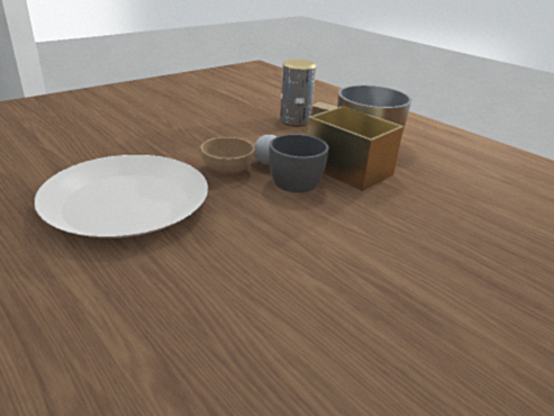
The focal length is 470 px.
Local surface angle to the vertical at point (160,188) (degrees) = 90
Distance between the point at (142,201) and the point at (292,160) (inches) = 8.9
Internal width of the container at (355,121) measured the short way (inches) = 3.3
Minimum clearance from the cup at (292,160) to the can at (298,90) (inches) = 7.8
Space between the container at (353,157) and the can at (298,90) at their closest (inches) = 5.1
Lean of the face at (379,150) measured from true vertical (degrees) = 0
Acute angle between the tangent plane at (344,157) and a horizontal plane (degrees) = 90
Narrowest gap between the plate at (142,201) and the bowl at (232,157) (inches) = 0.9
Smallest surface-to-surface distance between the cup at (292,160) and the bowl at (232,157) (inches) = 1.1
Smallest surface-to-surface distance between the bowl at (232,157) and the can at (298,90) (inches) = 7.7
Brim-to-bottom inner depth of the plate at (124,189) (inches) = 0.8
